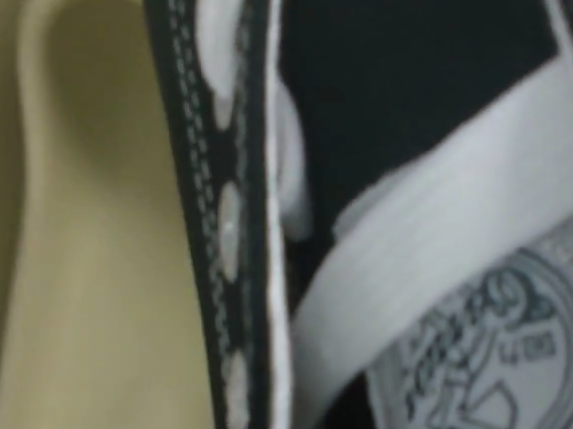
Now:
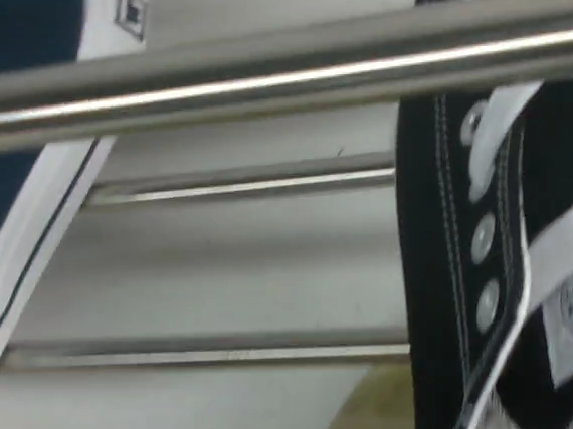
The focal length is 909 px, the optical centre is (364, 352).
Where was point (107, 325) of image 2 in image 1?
out of view
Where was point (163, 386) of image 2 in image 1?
out of view
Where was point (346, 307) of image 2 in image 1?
out of view
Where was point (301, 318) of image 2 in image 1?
out of view
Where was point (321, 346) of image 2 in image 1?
out of view
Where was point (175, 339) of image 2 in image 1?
out of view
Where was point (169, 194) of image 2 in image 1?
out of view
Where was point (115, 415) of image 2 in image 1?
out of view
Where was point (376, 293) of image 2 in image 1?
out of view
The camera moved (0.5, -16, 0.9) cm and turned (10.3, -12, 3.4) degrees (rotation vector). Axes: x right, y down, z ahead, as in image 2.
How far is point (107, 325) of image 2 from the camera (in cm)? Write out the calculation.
Same point in image 1: out of view, so can't triangulate
Depth by eye ≈ 37.6 cm
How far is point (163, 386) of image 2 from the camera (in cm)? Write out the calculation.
Same point in image 1: out of view, so can't triangulate
Depth by eye ≈ 36.1 cm
